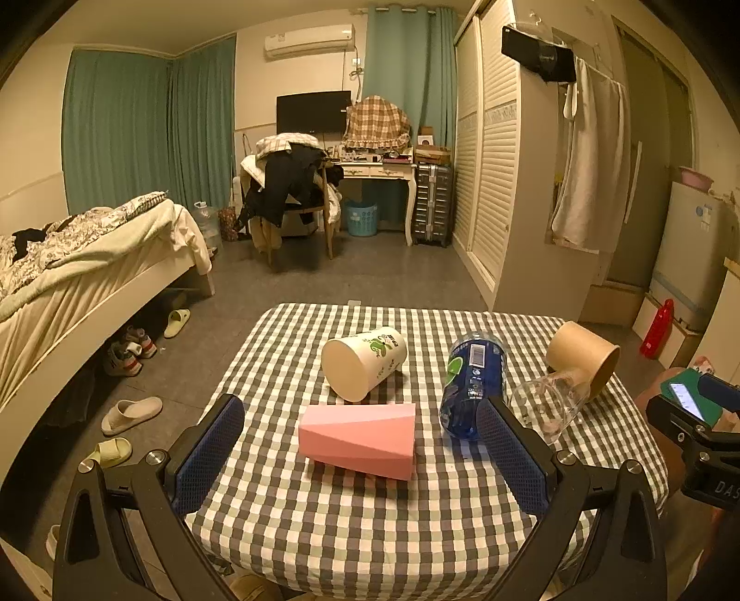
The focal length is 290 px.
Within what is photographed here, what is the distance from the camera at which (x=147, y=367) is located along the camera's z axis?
1028mm

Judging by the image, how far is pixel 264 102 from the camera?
7.268 feet

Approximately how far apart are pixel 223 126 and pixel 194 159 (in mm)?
570

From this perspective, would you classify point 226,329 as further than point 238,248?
No

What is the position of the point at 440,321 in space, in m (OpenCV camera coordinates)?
(0.130, 0.009, 0.447)

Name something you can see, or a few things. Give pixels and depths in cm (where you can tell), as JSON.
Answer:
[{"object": "checkered table", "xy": [370, 522], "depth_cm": 18.7}, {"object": "brown paper cup", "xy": [582, 358], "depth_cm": 26.9}, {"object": "blue plastic bottle", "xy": [471, 383], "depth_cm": 24.1}, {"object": "pink faceted cup", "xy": [358, 438], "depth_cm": 20.7}, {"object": "bed", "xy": [83, 277]}, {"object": "wardrobe", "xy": [503, 184], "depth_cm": 128.8}]

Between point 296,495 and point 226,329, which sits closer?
point 296,495

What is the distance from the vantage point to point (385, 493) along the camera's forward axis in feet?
0.689

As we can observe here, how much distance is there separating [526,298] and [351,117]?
2140 millimetres

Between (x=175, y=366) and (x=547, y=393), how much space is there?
1.300 meters

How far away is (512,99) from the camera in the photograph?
1007mm

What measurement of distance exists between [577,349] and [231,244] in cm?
276.9

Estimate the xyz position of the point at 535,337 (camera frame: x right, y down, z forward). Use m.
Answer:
(0.294, 0.035, 0.410)

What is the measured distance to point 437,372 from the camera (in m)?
0.346

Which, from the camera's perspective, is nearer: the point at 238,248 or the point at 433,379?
the point at 433,379

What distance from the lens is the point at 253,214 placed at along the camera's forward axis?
180.0cm

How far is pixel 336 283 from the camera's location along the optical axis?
5.816 ft

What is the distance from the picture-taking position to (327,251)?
7.369ft
